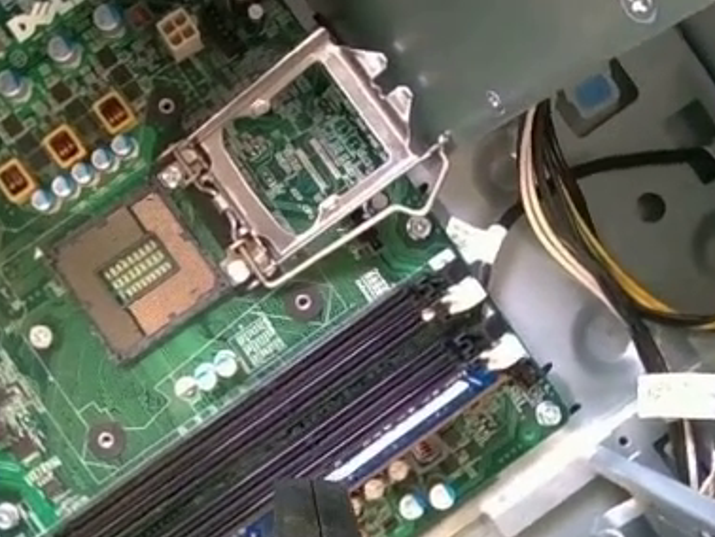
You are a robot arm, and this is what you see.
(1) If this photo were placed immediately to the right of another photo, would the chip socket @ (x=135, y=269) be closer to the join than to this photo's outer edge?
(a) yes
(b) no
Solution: a
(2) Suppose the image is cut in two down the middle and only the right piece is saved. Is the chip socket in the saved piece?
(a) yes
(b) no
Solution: b
